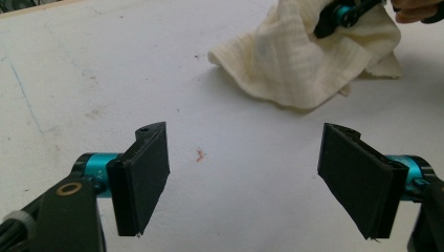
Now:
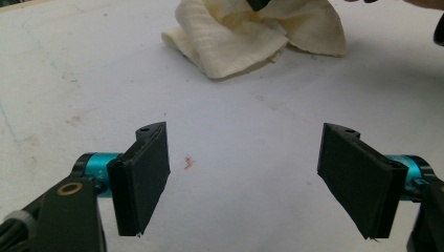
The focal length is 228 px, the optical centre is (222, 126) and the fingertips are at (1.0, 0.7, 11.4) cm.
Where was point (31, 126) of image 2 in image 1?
[54, 118]
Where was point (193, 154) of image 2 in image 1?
[204, 148]
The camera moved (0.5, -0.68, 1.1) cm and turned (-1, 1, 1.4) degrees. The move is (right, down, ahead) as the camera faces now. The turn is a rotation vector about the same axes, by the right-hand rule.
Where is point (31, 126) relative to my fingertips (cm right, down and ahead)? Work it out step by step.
Match in image 1: (54, 118)
Lens distortion: small
With the camera's turn undone = (54, 118) rotated by (1, -1, -1.4) degrees = (47, 118)
Disparity in x = 47 - 31 = 16 px
Pixels from centre = 47 - 222 = -175 px
Depth = (focal length · move right - pixels from centre · move ahead) / disparity = (228 · 0.5 - (-175) · 1.1) / 16 = (114 - (-192.5)) / 16 = 306.5 / 16 = 19.2 cm
Right of the camera = (x - centre x) · depth / focal length = (31 - 222) · 19.2 / 228 = -16.1 cm
Down from the camera = (y - centre y) · depth / focal length = (126 - 126) · 19.2 / 228 = 0.0 cm
From the fingertips = (right, down, depth) - fingertips = (-16.1, 0.0, 19.2) - (1.0, 0.7, 11.4) = (-17.1, -0.7, 7.8) cm
Between the fingers? no
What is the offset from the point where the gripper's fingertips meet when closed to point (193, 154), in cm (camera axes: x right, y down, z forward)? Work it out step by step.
Match in image 1: (204, 148)
Lens distortion: small
With the camera's turn undone = (204, 148) rotated by (1, -1, -1.4) degrees = (201, 145)
Disparity in y = 145 - 154 = -9 px, too small to triangulate
Depth by eye ≈ 17.4 cm
Right of the camera = (x - centre x) · depth / focal length = (193 - 222) · 17.4 / 228 = -2.2 cm
Down from the camera = (y - centre y) · depth / focal length = (154 - 126) · 17.4 / 228 = 2.1 cm
From the fingertips = (right, down, depth) - fingertips = (-2.2, 2.1, 17.4) - (1.0, 0.7, 11.4) = (-3.2, 1.4, 6.0) cm
Between the fingers? no
